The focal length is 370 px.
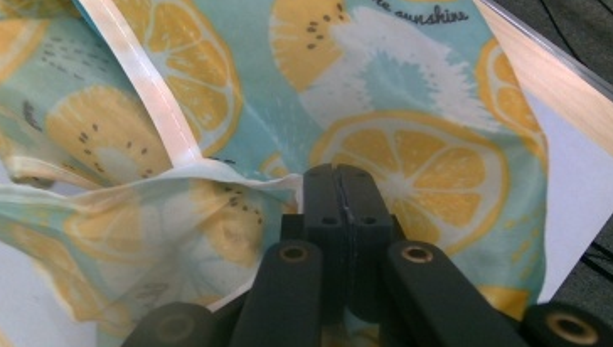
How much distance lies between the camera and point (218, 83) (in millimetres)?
139

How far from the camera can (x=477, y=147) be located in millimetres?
110

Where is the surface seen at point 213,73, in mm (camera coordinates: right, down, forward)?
(-36, -38, 139)

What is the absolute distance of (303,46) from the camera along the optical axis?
0.13 m

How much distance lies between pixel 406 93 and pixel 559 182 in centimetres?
31.8

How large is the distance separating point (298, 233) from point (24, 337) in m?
0.34

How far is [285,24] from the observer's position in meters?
0.13

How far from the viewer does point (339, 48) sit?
126 millimetres

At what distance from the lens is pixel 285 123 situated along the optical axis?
0.454 feet

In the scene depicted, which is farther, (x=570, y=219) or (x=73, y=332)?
(x=570, y=219)

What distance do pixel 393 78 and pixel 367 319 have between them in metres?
0.07

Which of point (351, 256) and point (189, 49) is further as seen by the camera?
point (189, 49)

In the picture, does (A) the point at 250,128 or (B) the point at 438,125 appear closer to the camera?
(B) the point at 438,125

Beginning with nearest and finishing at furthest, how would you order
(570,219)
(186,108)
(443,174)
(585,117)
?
(443,174)
(186,108)
(570,219)
(585,117)

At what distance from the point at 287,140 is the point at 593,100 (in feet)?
1.34

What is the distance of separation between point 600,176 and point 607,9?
1.18 metres

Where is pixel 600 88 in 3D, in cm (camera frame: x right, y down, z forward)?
(87.8, -25.4, 109.4)

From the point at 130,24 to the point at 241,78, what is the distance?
0.05m

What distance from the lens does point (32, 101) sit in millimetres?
128

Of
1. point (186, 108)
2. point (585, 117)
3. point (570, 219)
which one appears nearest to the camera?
point (186, 108)

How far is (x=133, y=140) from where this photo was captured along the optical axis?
5.29 inches

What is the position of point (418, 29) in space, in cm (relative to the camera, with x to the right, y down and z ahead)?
(3.6, -4.7, 11.8)

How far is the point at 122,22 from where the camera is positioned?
13.6 cm
